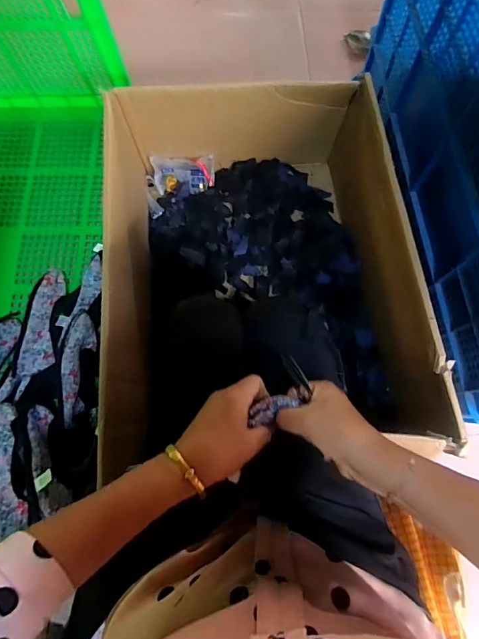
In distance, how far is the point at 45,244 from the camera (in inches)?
37.26

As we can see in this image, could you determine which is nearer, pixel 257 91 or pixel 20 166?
pixel 257 91

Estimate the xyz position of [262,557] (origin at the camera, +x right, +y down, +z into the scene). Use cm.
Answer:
(2.6, 23.5, 43.4)

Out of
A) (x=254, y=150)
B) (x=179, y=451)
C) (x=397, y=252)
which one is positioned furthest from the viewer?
(x=254, y=150)

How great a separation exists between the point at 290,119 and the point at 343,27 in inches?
22.41

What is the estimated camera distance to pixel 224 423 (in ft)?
1.242

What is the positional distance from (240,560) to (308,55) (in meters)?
1.210

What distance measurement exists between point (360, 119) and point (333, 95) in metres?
0.072

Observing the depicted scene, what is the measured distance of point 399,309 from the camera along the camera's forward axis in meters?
0.722

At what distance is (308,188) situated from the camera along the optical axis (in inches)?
37.87

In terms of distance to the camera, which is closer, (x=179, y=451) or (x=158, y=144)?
(x=179, y=451)

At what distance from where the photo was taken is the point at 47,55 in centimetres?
90.4

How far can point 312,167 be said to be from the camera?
3.258 feet

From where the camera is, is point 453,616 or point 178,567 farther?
point 453,616

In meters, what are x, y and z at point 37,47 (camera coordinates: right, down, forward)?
(-0.447, -0.608, 0.884)

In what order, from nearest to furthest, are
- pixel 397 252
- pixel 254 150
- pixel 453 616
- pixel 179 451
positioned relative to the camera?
1. pixel 179 451
2. pixel 453 616
3. pixel 397 252
4. pixel 254 150

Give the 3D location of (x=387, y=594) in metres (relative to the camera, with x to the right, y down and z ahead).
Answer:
(0.152, 0.275, 0.435)

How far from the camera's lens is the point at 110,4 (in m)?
1.165

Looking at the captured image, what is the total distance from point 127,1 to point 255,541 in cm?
142.6

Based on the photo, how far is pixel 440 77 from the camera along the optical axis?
659mm

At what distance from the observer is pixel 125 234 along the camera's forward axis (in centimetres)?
71.6

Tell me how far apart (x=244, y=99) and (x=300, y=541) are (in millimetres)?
718

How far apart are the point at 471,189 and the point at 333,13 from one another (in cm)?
88.4
